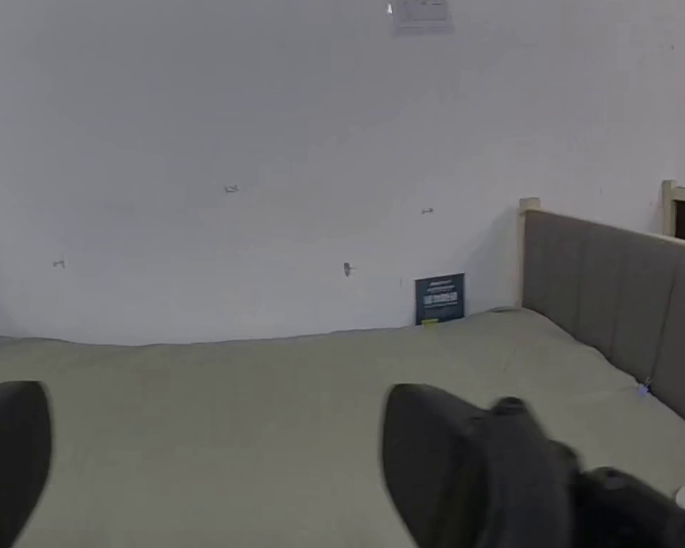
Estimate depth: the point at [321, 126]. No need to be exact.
119 cm
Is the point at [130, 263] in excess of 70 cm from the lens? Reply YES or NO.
YES
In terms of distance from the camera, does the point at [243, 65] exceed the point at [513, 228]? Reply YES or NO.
NO
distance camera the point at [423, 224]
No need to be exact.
131 cm
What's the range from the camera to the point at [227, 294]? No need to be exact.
127 cm
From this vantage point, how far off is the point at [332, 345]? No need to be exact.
120 cm
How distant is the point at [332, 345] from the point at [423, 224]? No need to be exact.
48 cm
